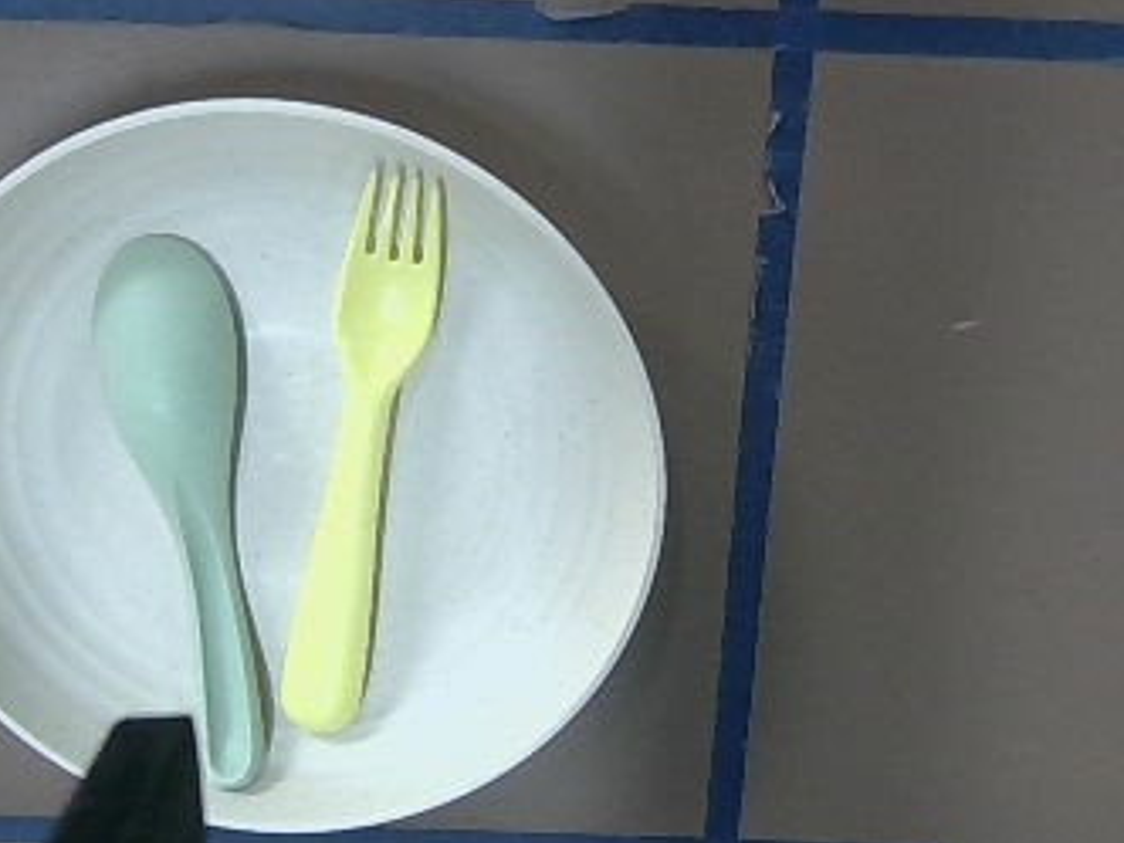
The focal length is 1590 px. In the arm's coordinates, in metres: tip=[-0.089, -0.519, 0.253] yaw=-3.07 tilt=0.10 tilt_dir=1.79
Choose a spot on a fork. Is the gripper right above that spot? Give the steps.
Fork: pixel (401, 235)
Where the gripper would land: (610, 217)
Offset right in the image: about -0.052 m
Offset up in the image: about -0.002 m
Image right, in the arm's axes = (cos(yaw), sin(yaw)) = (cos(-3.07), sin(-3.07)) = (-0.997, -0.072)
Image up, in the arm's axes = (-sin(yaw), cos(yaw)) = (0.072, -0.997)
Move = offset right * image right + offset up * image up = -0.052 * (-0.997, -0.072) + (-0.002) * (0.072, -0.997) = (0.052, 0.006) m
Goal = tip + move = (-0.089, -0.519) + (0.052, 0.006) = (-0.037, -0.513) m
Length of the move = sqrt(0.052^2 + 0.006^2) = 0.052 m
Lined up (within 0.02 m)? 0.052 >= 0.02, so no
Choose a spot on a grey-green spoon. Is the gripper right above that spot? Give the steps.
Grey-green spoon: pixel (167, 323)
Where the gripper would land: (610, 217)
Offset right in the image: about -0.110 m
Offset up in the image: about -0.021 m
Image right, in the arm's axes = (cos(yaw), sin(yaw)) = (cos(-3.07), sin(-3.07)) = (-0.997, -0.072)
Image up, in the arm's axes = (-sin(yaw), cos(yaw)) = (0.072, -0.997)
Move = offset right * image right + offset up * image up = -0.110 * (-0.997, -0.072) + (-0.021) * (0.072, -0.997) = (0.108, 0.029) m
Goal = tip + move = (-0.089, -0.519) + (0.108, 0.029) = (0.019, -0.490) m
Length of the move = sqrt(0.108^2 + 0.029^2) = 0.112 m
Lined up (within 0.02 m)? 0.112 >= 0.02, so no
